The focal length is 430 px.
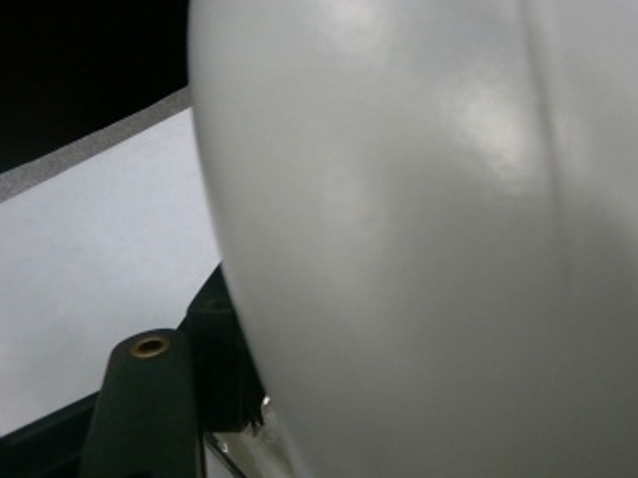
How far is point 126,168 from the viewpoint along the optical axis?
0.396m

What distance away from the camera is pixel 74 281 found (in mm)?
321

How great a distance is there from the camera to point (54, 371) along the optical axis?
27.9 centimetres

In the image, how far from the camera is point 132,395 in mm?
65

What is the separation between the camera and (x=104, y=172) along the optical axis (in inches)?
15.46

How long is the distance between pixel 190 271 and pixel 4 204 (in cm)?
17.4

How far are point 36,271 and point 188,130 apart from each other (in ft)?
0.598

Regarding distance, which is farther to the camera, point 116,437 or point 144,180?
point 144,180

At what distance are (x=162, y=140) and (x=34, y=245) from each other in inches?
5.60

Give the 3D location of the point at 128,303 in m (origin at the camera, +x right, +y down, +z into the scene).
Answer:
(-0.130, 0.045, 0.309)

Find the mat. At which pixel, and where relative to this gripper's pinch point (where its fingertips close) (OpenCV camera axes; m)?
(60, 259), offset (-0.208, 0.007, 0.222)

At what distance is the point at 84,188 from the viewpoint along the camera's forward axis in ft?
1.250

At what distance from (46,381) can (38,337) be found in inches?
1.32

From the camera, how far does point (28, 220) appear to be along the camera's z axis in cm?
35.9

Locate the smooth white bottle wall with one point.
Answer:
(489, 230)

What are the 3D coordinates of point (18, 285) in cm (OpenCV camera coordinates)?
(-21.0, 3.3, 32.0)

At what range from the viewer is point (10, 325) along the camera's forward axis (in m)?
0.300
